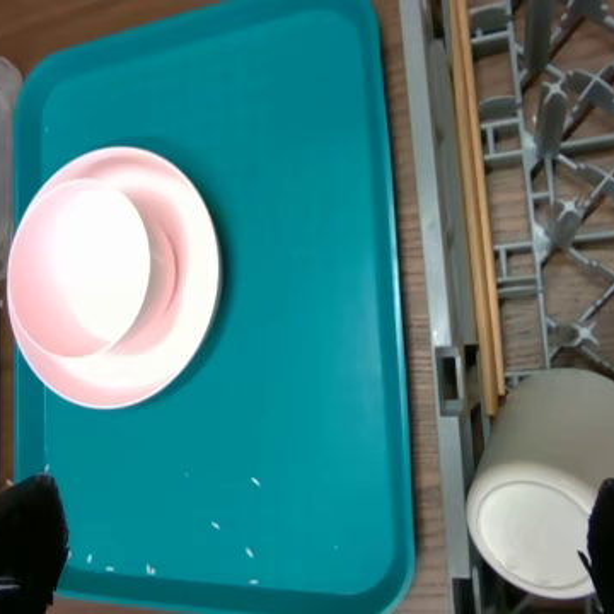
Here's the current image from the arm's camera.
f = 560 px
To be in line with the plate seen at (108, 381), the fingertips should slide 16 centimeters left.
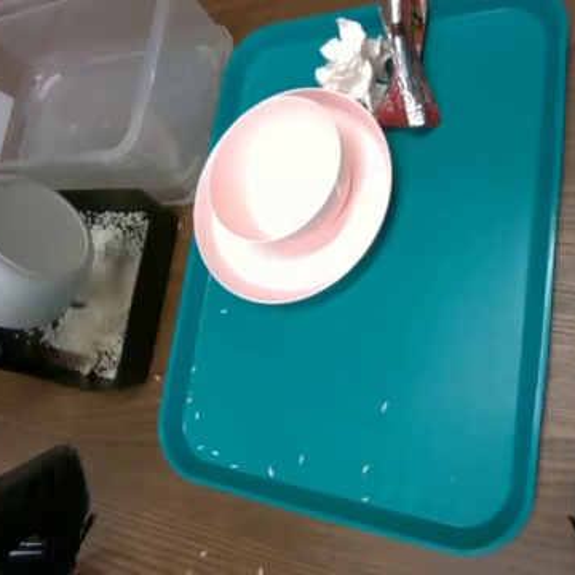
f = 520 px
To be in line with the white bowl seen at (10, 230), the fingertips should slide 22 centimeters left.
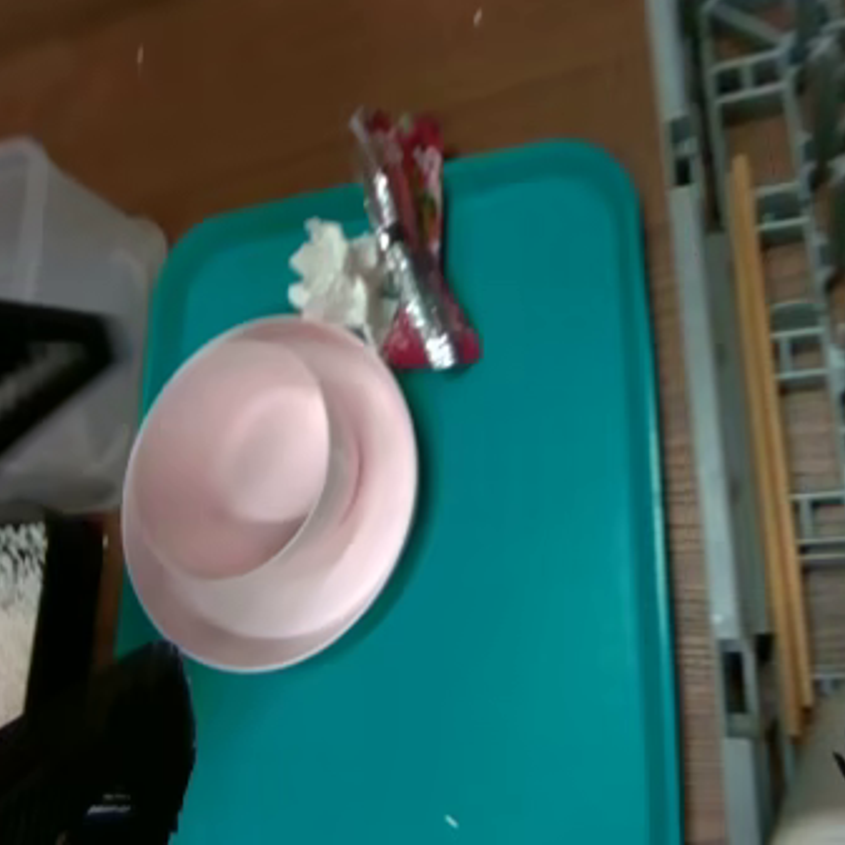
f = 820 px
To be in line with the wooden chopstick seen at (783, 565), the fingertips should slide 10 centimeters right.
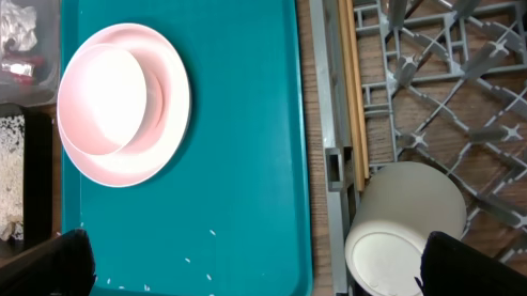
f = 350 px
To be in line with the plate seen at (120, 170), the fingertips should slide 16 centimeters left.
